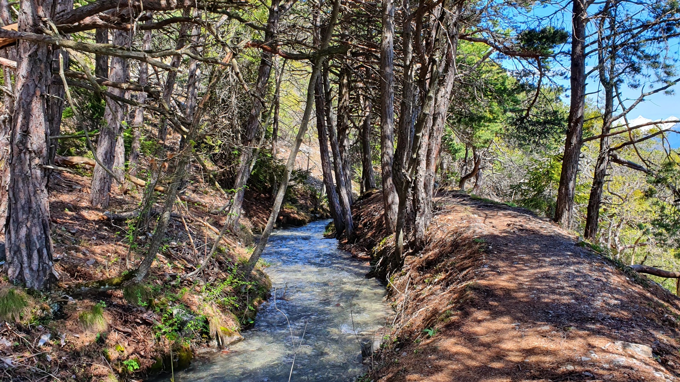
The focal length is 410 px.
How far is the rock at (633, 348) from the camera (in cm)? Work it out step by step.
Opposite edges: (613, 342), (652, 355)
Physical span ≈ 40.7 cm
Apparent span = sqrt((652 - 613)^2 + (355 - 342)^2) = 41 px
Distance from the camera = focal length * physical span / apparent span = 410 * 40.7 / 41 = 407.0 cm
